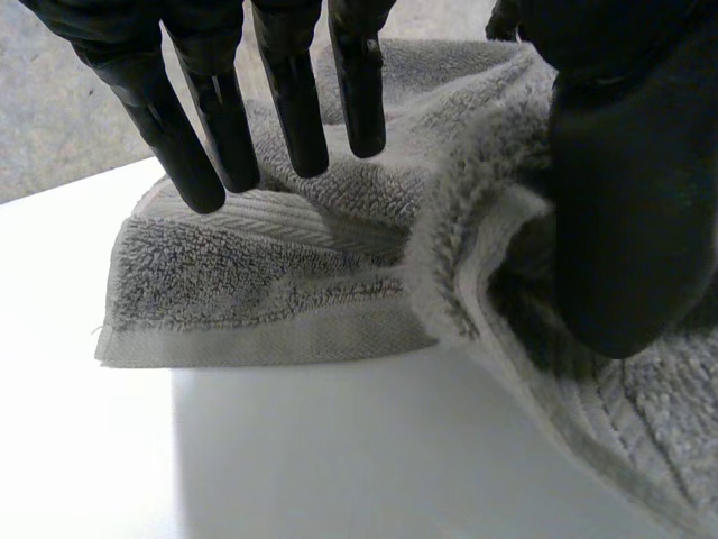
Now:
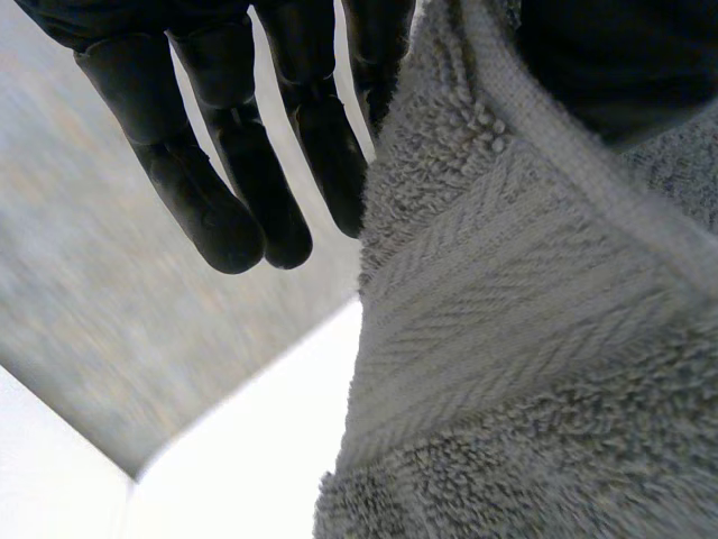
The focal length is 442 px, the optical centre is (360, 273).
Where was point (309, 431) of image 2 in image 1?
[52, 245]
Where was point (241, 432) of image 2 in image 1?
out of view
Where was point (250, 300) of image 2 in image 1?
[43, 97]
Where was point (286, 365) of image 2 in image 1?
[72, 188]
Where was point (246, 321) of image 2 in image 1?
[32, 121]
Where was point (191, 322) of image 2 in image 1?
out of view
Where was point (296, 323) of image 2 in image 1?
[101, 148]
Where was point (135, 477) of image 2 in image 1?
out of view
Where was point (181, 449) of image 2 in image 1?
out of view
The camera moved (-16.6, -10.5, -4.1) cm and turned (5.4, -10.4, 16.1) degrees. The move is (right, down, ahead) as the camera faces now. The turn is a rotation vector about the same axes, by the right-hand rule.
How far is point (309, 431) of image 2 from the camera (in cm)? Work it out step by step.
In image 1: (52, 245)
Lens distortion: small
Without the rotation = (52, 245) rotated by (-5.4, 10.4, -16.1) degrees = (166, 355)
Shift in x = 166 − 309 = -143 px
Pixels from centre = 166 − 360 = -194 px
Depth = (focal length × move right − pixels from centre × move ahead) / shift = (442 × (-16.6) − (-194) × (-4.1)) / (-143) = (-7337.2 − 795.4) / (-143) = -8132.6 / (-143) = 56.9 cm
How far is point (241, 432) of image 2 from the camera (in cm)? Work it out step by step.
In image 1: out of view, so can't triangulate
Depth by eye ≈ 62.2 cm
